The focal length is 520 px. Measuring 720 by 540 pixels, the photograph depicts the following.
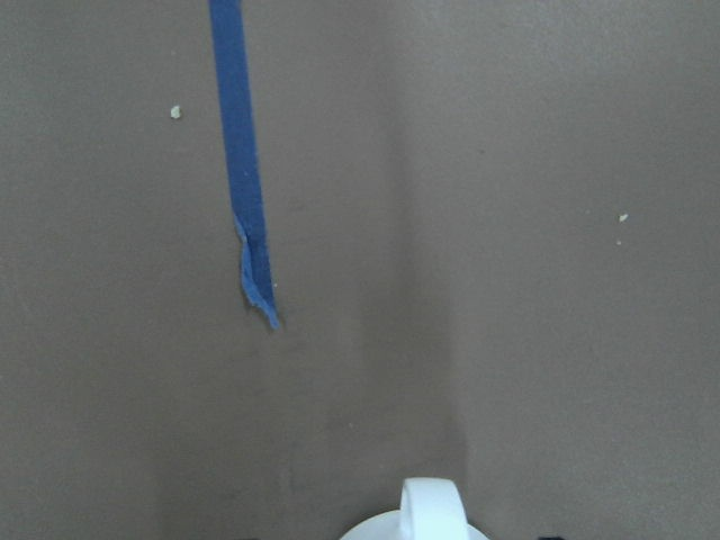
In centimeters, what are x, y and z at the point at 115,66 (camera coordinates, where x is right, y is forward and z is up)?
(-7.6, 16.3, 6.4)

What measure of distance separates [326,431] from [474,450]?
0.05 m

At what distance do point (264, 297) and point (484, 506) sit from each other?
100 mm

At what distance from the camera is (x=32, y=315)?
0.17 m

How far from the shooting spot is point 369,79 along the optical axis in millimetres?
164

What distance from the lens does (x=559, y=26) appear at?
0.542ft

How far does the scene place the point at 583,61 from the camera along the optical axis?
0.17 meters

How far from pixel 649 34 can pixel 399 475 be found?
164 mm

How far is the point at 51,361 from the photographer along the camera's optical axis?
16.8cm

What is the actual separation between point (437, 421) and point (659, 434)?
0.249ft

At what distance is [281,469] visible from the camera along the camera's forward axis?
0.556 ft

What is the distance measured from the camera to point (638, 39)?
0.17 metres

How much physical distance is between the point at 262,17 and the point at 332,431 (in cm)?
13.3

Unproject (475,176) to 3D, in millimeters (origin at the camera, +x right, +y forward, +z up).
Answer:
(36, 166, 31)

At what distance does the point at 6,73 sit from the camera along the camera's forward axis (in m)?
0.16

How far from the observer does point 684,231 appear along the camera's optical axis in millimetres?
171

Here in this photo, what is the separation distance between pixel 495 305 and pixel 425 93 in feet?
0.23

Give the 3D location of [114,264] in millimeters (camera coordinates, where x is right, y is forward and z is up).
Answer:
(-78, 166, 3)
